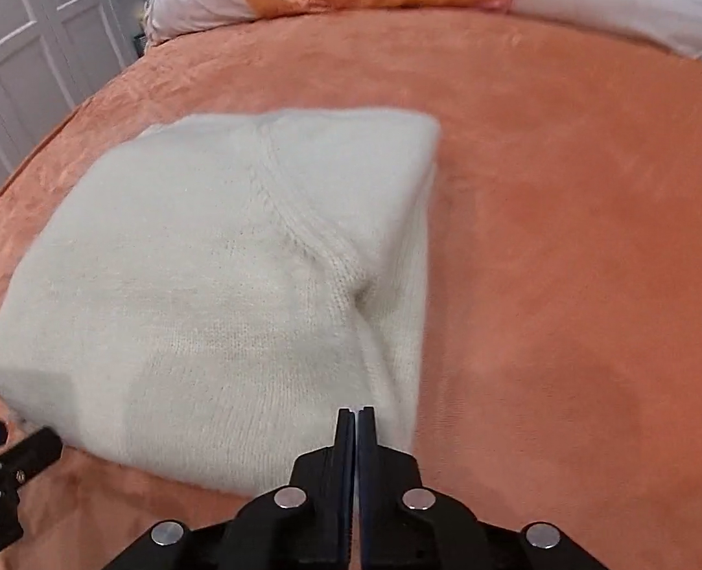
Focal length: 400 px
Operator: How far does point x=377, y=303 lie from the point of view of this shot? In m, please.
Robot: It's 0.158 m away.
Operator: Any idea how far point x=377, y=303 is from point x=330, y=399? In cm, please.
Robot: approx 4.3 cm
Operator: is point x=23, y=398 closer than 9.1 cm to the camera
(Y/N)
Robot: N.
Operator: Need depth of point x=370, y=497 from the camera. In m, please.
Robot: Depth: 0.078 m.
